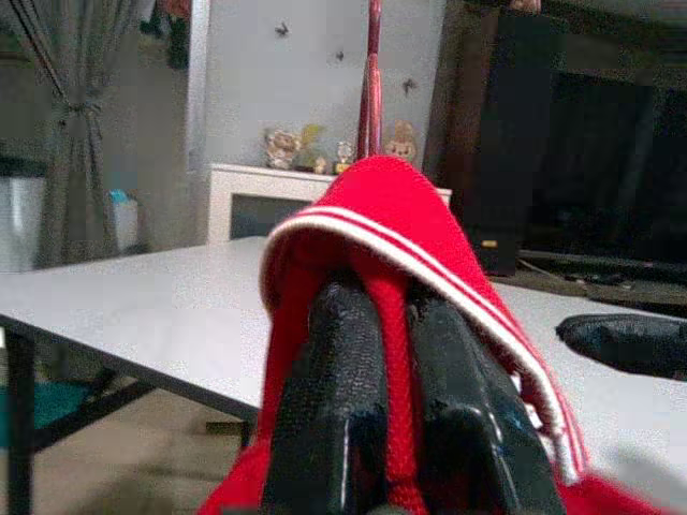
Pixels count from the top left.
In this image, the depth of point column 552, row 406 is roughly 0.08 m.
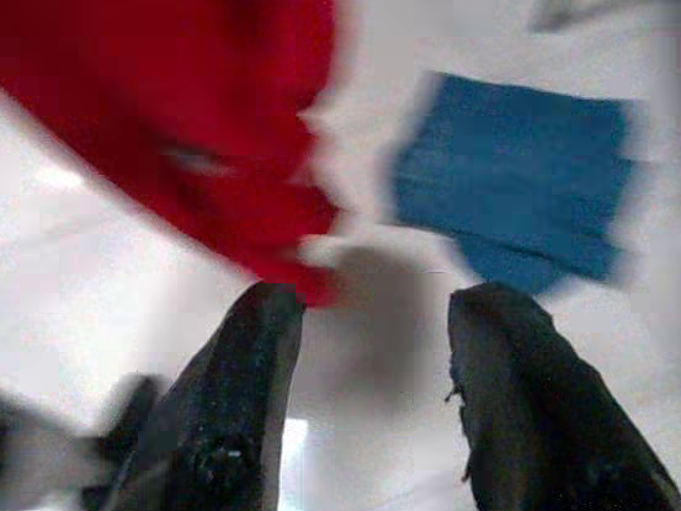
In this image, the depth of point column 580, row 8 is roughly 0.89 m.
